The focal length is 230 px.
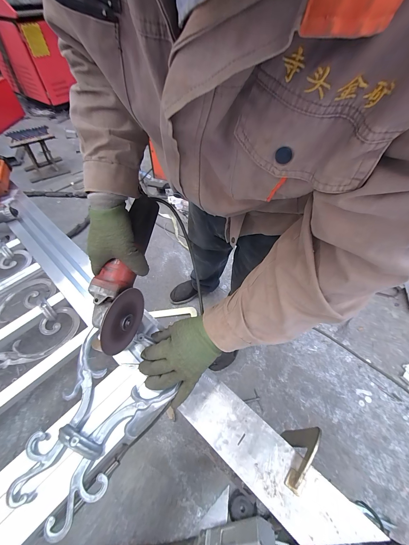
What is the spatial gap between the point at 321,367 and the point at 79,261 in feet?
3.58

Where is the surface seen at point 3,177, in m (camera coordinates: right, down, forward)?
(-0.663, -0.313, 0.754)

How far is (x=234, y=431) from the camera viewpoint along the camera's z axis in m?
0.44

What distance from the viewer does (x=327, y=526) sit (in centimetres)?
36.6

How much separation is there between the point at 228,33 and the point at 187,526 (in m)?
1.16

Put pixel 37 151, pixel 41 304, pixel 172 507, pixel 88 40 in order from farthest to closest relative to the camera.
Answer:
pixel 37 151
pixel 172 507
pixel 41 304
pixel 88 40

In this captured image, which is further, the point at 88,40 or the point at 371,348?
the point at 371,348

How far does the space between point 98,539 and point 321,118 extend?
3.922 ft

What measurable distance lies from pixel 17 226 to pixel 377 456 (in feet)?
4.92

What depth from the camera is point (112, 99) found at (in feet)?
1.08

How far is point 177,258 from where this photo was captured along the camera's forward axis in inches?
55.00

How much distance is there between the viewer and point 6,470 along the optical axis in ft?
1.17

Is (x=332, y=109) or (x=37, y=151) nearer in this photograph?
(x=332, y=109)

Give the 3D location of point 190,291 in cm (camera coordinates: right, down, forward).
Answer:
(-7.4, 10.3, 121.6)

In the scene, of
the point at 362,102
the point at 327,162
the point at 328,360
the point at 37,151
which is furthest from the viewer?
the point at 37,151

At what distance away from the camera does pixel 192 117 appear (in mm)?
199

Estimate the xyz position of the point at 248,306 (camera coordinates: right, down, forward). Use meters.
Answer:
(0.065, 0.051, 0.342)

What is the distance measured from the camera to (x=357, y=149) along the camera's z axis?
0.498 ft

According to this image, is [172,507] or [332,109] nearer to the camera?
[332,109]

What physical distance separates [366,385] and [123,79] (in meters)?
1.33

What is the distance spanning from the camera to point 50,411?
959mm

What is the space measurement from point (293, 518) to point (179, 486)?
615 millimetres

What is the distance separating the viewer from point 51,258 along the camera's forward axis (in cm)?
61.7
